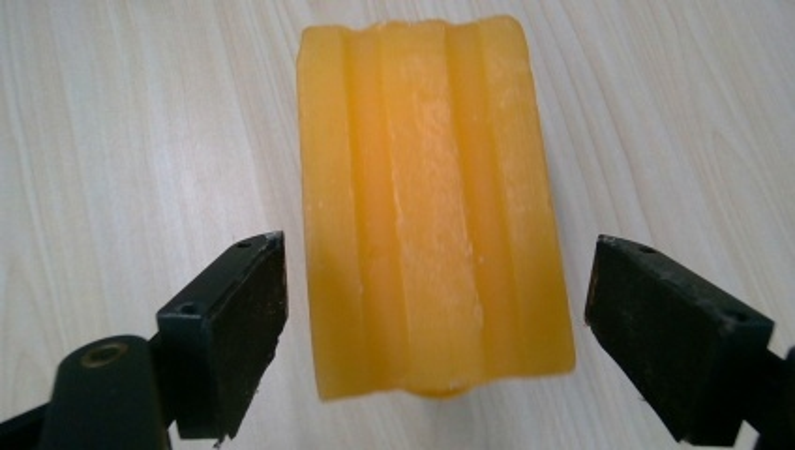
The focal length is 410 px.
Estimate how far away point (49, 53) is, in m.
0.207
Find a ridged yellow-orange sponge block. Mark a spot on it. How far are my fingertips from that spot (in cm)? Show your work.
Where the fingertips would meet: pixel (429, 248), depth: about 11.2 cm
Ridged yellow-orange sponge block: pixel (439, 308), depth: about 10.9 cm
Forward = object depth - fingertip depth = 10.9 - 11.2 = -0.3 cm
Right of the fingertips: about 0.3 cm
Down from the fingertips: about 1.6 cm
Straight-line distance = sqrt(forward^2 + right^2 + down^2) = sqrt((-0.3)^2 + 0.3^2 + 1.6^2) = 1.7 cm
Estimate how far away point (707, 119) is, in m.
0.212
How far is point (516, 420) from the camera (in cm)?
18.7
